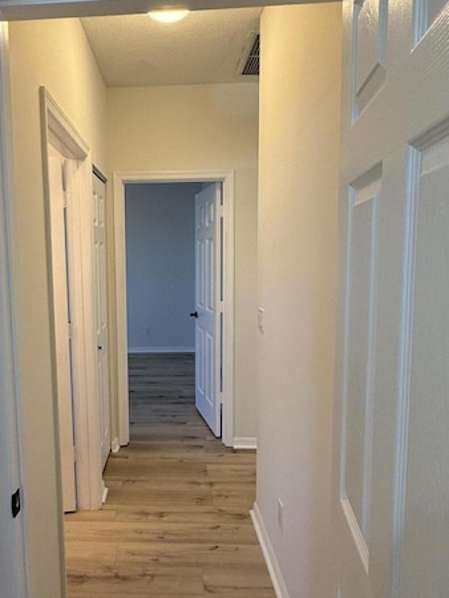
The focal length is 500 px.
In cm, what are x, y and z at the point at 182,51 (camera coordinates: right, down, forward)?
(-27, -147, 299)

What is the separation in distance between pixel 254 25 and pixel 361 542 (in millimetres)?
2608

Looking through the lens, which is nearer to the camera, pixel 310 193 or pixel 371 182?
pixel 371 182

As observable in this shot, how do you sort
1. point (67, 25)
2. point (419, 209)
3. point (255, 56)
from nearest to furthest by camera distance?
1. point (419, 209)
2. point (67, 25)
3. point (255, 56)

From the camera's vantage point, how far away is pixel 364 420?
842mm

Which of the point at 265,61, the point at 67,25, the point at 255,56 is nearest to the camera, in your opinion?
the point at 67,25

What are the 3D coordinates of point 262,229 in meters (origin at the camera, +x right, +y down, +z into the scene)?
(0.18, -0.36, 2.68)

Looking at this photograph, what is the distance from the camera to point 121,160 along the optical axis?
3.63m

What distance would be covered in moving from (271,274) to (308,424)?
33.7 inches

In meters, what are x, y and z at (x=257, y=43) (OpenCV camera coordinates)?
(0.16, -1.46, 2.94)

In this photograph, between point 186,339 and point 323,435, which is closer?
point 323,435

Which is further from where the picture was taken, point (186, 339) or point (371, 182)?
point (186, 339)

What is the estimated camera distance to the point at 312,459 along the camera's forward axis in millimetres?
1758

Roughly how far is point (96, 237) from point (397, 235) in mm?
2686

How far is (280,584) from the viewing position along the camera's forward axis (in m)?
2.24

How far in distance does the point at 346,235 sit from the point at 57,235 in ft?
6.33

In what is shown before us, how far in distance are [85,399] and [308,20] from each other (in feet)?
7.20

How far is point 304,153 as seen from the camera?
185 centimetres

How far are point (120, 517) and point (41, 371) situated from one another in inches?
58.4

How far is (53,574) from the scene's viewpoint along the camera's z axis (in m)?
1.82

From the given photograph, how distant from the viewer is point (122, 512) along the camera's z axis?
9.44 ft

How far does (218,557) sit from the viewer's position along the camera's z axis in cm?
251

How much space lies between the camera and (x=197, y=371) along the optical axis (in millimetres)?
4873
